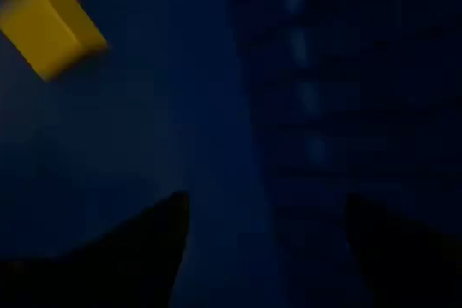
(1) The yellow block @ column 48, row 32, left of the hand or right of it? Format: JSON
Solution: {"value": "left"}
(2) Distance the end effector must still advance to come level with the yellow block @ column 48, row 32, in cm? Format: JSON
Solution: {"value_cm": 4.8}
